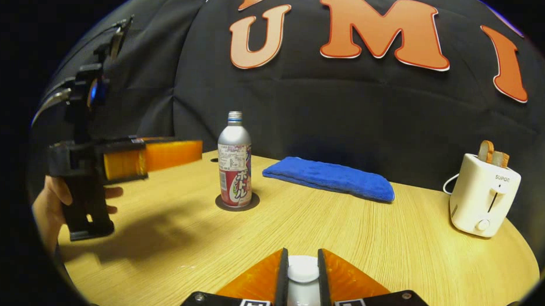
(1) Tell me the distance between the camera and the point at (394, 169).
Solution: 46.3 centimeters.
(2) I'd like the distance from the camera to the point at (354, 121).
Solution: 49.9 centimeters.
(3) Need to know if the point at (449, 189) is further from the camera than the point at (184, 50). Write 1 for yes and 0 for no.
Solution: 0
(4) Please tell me the depth of the point at (375, 286) as seen from the camera.
Solution: 7.0 centimeters.
(5) Camera-to-point at (212, 291) range?
Solution: 15.1 centimeters.
